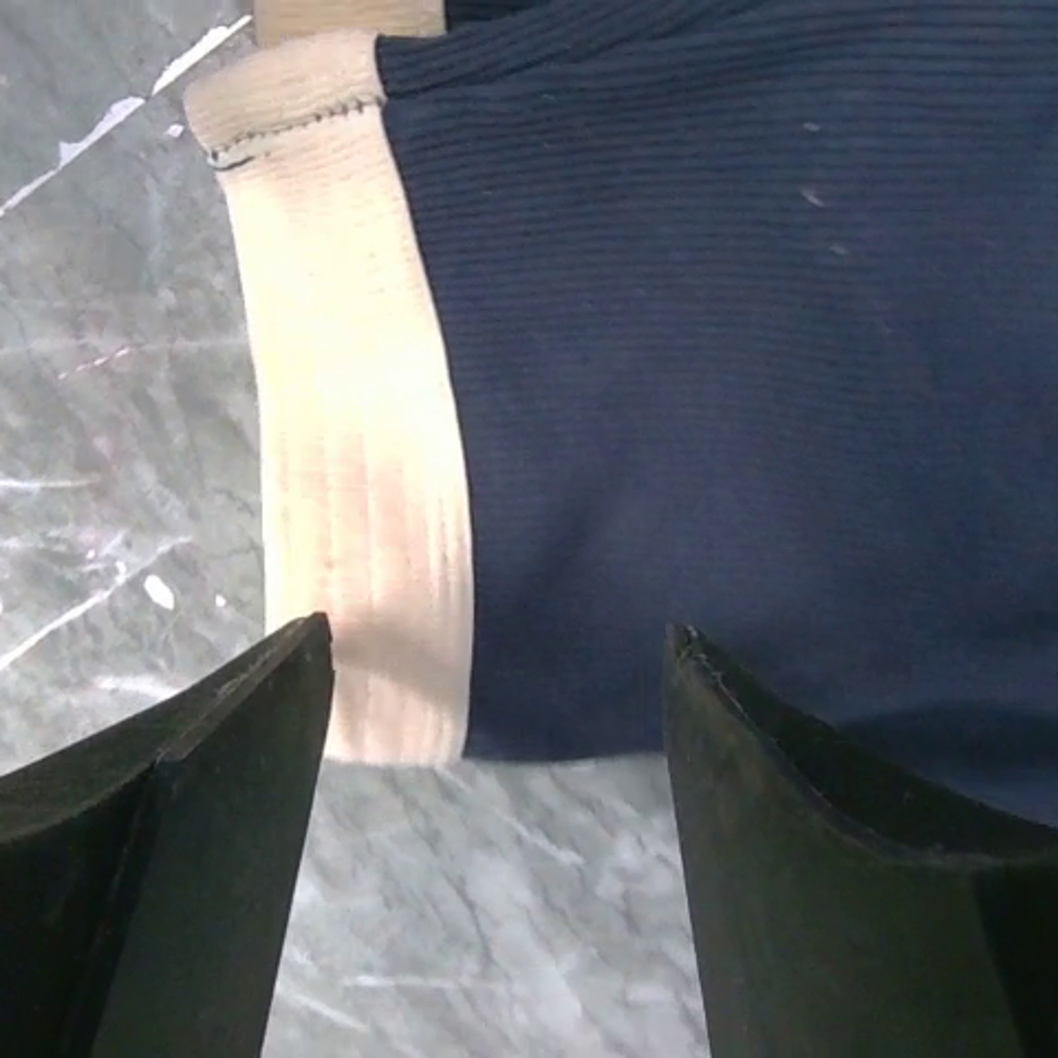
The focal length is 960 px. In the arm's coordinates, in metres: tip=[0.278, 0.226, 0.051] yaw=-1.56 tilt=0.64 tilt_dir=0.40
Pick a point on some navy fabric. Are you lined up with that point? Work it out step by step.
Navy fabric: at (940, 285)
Going straight down, the gripper lands at: (527, 598)
Error right in the picture: about 0.063 m
Error up in the picture: about 0.053 m
Picture right, in the arm's axes = (cos(yaw), sin(yaw)) = (cos(-1.56), sin(-1.56)) = (0.011, -1.000)
Picture up, in the arm's axes = (-sin(yaw), cos(yaw)) = (1.000, 0.011)
Move = error right * picture right + error up * picture up = 0.063 * (0.011, -1.000) + 0.053 * (1.000, 0.011) = (0.054, -0.062) m
New position = tip + move = (0.278, 0.226) + (0.054, -0.062) = (0.332, 0.164) m
Distance to move = sqrt(0.054^2 + (-0.062)^2) = 0.082 m
Lined up (within 0.02 m)? 0.082 >= 0.02, so no
